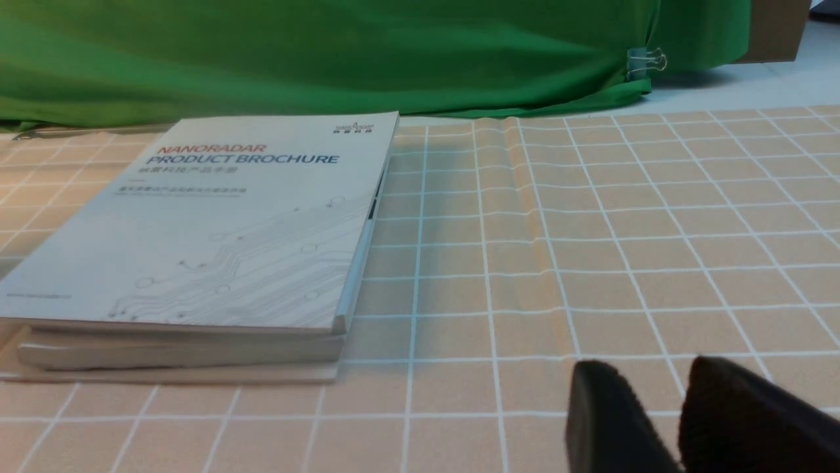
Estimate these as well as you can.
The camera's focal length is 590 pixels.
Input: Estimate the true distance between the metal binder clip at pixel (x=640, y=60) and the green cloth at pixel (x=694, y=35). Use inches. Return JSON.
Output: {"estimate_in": 2.2}
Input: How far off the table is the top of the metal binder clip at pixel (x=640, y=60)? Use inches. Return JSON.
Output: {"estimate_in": 1.8}
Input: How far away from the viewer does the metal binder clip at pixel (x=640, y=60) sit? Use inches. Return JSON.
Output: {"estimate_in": 22.8}
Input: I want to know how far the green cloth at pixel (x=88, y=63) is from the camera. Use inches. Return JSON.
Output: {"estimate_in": 24.1}
